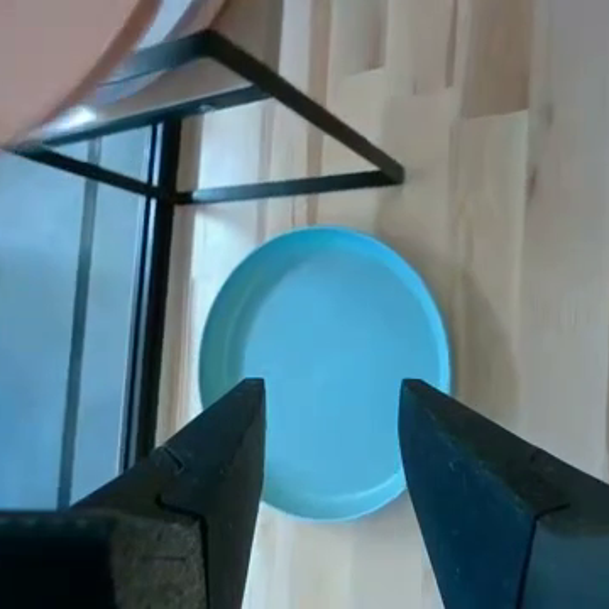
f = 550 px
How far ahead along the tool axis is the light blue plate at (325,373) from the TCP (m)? 0.230 meters.
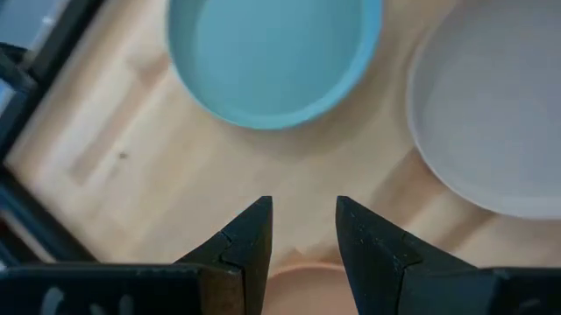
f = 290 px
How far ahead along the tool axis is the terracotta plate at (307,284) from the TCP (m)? 0.117 meters.
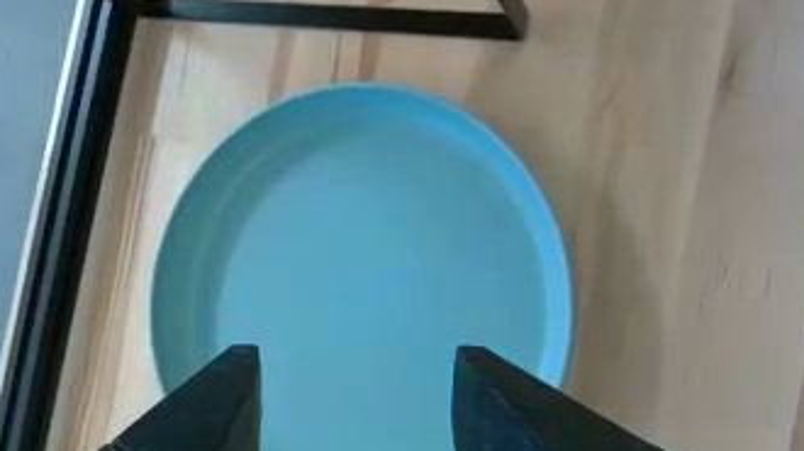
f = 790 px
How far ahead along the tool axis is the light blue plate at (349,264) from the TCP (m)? 0.223 meters.
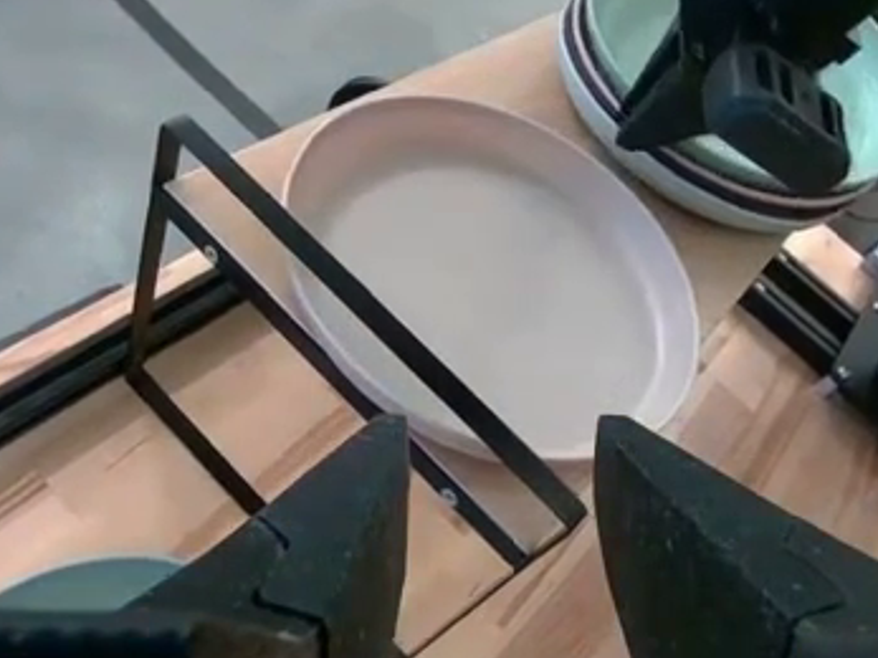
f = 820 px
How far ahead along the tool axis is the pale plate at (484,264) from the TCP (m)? 0.249 meters.
